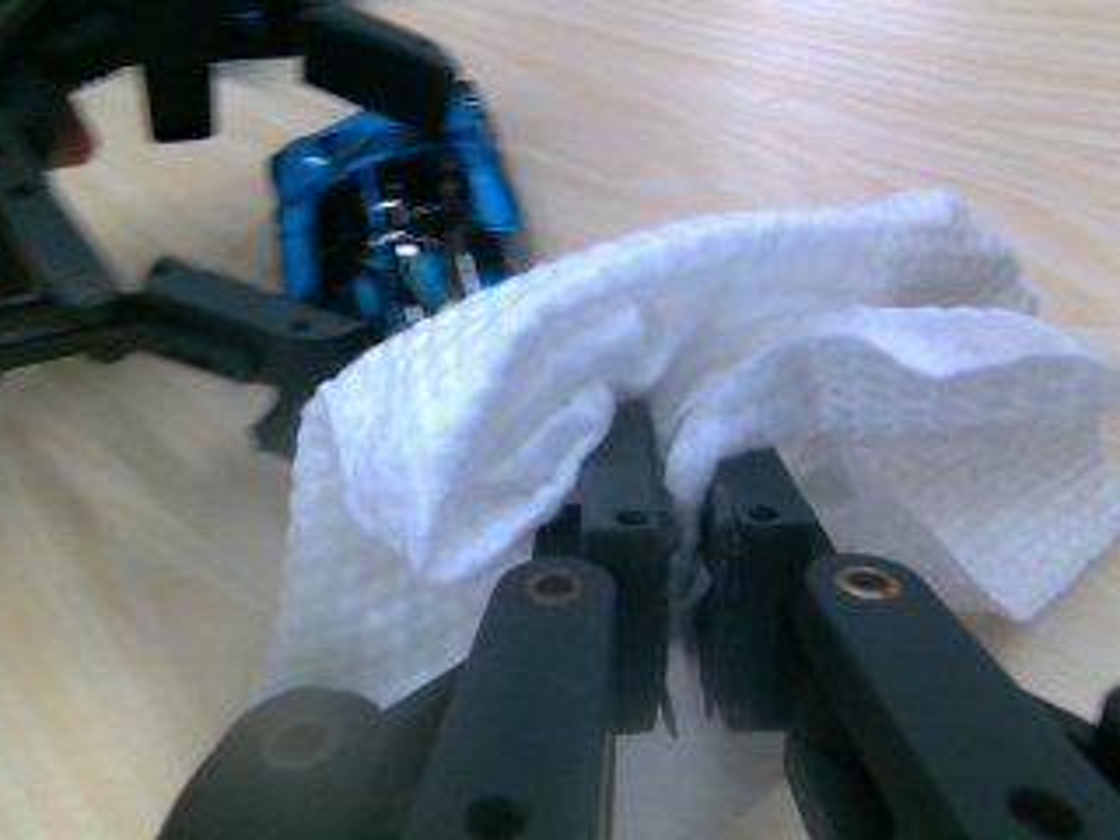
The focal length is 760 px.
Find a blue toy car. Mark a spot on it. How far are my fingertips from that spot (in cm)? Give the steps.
Where the fingertips would meet: at (657, 463), depth: about 11.2 cm
Blue toy car: at (400, 218), depth: about 17.9 cm
Forward = object depth - fingertip depth = 17.9 - 11.2 = 6.7 cm
Right of the fingertips: about -5.5 cm
Down from the fingertips: about -5.4 cm
Distance = sqrt(forward^2 + right^2 + down^2) = sqrt(6.7^2 + (-5.5)^2 + (-5.4)^2) = 10.2 cm
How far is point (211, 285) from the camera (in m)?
0.146
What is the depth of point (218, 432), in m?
0.201
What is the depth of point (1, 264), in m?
0.145
